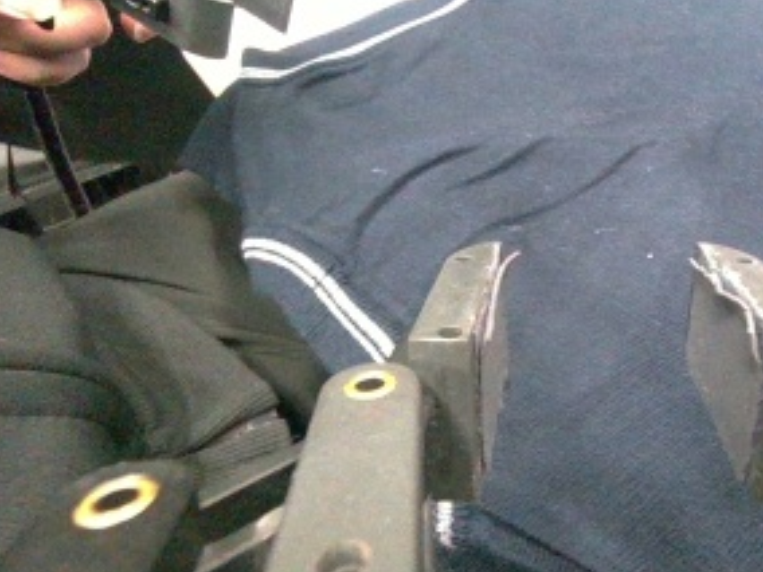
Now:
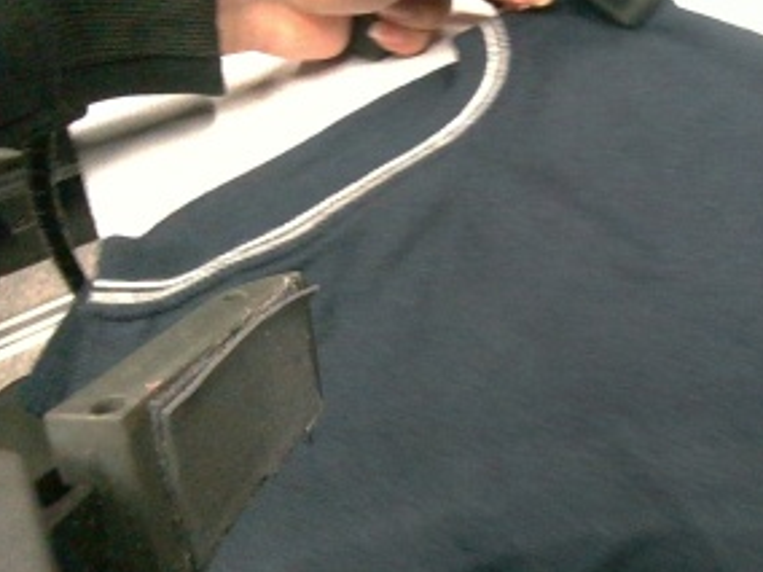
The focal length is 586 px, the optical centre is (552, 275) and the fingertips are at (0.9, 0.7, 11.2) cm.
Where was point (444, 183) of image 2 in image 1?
[442, 31]
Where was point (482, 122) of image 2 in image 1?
[464, 6]
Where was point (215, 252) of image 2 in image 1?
[307, 60]
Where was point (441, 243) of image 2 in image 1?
[441, 57]
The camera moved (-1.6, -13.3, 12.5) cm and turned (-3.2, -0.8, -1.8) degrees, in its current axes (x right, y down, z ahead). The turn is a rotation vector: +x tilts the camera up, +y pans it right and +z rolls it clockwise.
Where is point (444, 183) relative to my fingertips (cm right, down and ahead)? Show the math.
Same point in image 1: (442, 31)
Lens distortion: small
With the camera's turn undone = (442, 31) rotated by (3.2, 0.8, 1.8) degrees = (456, -11)
Parallax in y = -11 - 183 = -194 px
Pixels from centre = -11 - 275 = -286 px
Depth = (focal length * move down - pixels from centre * move ahead) / parallax = (586 * (-13.3) - (-286) * 12.5) / (-194) = (-7793.8 - (-3575)) / (-194) = -4218.8 / (-194) = 21.7 cm
Right of the camera = (x - centre x) * depth / focal length = (444 - 552) * 21.7 / 586 = -4.0 cm
Down from the camera = (y - centre y) * depth / focal length = (183 - 275) * 21.7 / 586 = -3.4 cm
Offset = (right, down, depth) - fingertips = (-4.0, -3.4, 21.7) - (0.9, 0.7, 11.2) = (-4.9, -4.1, 10.5) cm
Would closing now pinch that exact spot? no
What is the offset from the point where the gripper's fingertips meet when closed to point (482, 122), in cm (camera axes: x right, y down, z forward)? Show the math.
Same point in image 1: (464, 6)
Lens distortion: small
With the camera's turn undone = (464, 6) rotated by (3.2, 0.8, 1.8) degrees = (479, -37)
Parallax in y = -37 - 122 = -159 px
Pixels from centre = -37 - 275 = -312 px
Depth = (focal length * move down - pixels from centre * move ahead) / parallax = (586 * (-13.3) - (-312) * 12.5) / (-159) = (-7793.8 - (-3900)) / (-159) = -3893.8 / (-159) = 24.5 cm
Right of the camera = (x - centre x) * depth / focal length = (482 - 552) * 24.5 / 586 = -2.9 cm
Down from the camera = (y - centre y) * depth / focal length = (122 - 275) * 24.5 / 586 = -6.4 cm
Offset = (right, down, depth) - fingertips = (-2.9, -6.4, 24.5) - (0.9, 0.7, 11.2) = (-3.8, -7.1, 13.3) cm
Would closing now pinch that exact spot? no
